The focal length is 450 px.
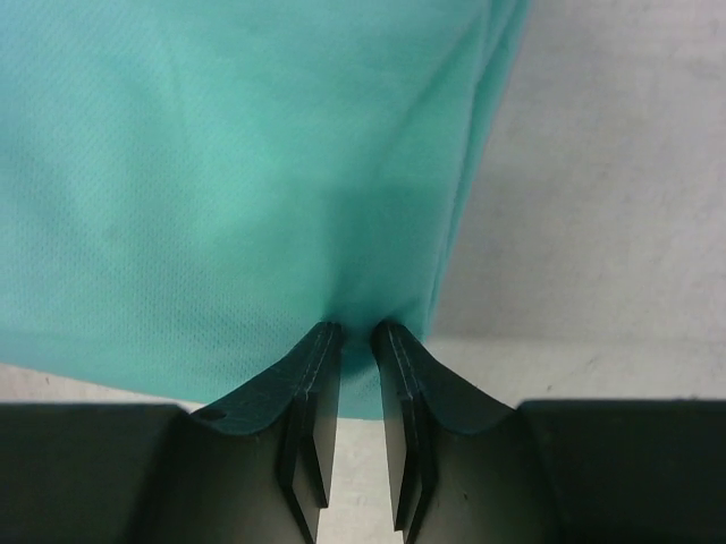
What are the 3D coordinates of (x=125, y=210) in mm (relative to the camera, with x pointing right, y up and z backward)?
(-77, 20, -146)

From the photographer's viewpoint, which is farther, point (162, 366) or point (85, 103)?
point (162, 366)

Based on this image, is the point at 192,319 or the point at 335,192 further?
the point at 192,319

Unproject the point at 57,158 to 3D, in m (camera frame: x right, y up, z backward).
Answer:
(-0.096, 0.036, -0.140)

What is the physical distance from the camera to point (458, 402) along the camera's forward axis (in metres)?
0.08

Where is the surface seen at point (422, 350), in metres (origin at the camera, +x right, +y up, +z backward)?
(0.015, -0.020, -0.111)

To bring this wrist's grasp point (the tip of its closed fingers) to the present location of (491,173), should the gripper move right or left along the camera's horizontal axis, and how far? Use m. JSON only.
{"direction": "right", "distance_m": 0.043}

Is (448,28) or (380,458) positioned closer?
(448,28)

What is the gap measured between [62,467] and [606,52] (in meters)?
0.14

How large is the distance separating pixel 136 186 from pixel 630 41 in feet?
0.49

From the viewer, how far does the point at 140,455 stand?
1.19 inches

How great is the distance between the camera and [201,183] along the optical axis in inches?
5.58

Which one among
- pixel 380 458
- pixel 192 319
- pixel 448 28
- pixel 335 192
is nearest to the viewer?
pixel 448 28

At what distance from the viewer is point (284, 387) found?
3.44 inches

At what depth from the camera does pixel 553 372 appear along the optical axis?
6.45 inches

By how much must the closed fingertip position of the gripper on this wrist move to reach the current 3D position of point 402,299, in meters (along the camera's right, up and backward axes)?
(0.017, 0.009, -0.001)

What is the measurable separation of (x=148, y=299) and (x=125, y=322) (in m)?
0.01

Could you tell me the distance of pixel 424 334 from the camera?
0.16m

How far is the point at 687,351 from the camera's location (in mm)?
156

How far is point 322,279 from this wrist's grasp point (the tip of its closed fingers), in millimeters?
19

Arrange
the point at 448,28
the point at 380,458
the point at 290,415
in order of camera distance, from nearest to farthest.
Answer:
the point at 290,415 < the point at 448,28 < the point at 380,458

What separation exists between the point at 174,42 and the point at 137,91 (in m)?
0.02

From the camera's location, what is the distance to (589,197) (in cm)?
13.6

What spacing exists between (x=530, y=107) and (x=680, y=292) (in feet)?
0.27

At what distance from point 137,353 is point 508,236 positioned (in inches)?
5.47

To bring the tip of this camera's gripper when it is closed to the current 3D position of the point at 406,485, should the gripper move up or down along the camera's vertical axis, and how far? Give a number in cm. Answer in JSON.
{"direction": "down", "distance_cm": 2.3}

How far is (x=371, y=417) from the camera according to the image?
174mm
